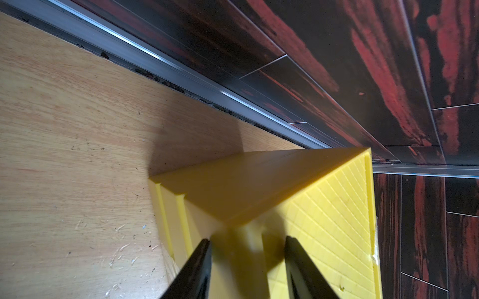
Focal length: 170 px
Operator: how much further forward from fingertips to the back rail at x=181, y=77
Reply in plain English.
Robot: About 0.258 meters along the axis.
Operator: Work out how far left or right the back rail at x=181, y=77 is from the claw. Reply in plain English.
Robot: Looks like 0.113 meters left.
Operator: Operator here: in the gripper camera, should I jog up or down to aim at the back rail at x=181, y=77? Reply in plain English.
Robot: Up, in its own frame.
